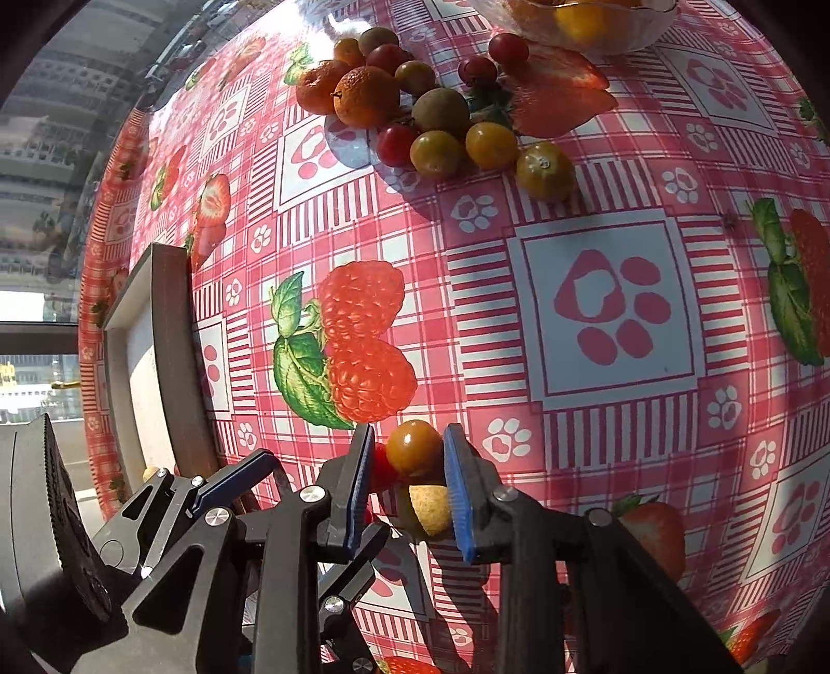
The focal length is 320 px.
Input: Width across the orange cherry tomato at pixel (413, 448), please.
[A] 1.6 inches
[B] 0.9 inches
Output: [B] 0.9 inches
Input: Say how far the tan round fruit at pixel (430, 508) is from the red tomato at pixel (382, 469).
[A] 0.1 inches
[B] 0.5 inches
[C] 0.2 inches
[D] 1.0 inches
Output: [D] 1.0 inches
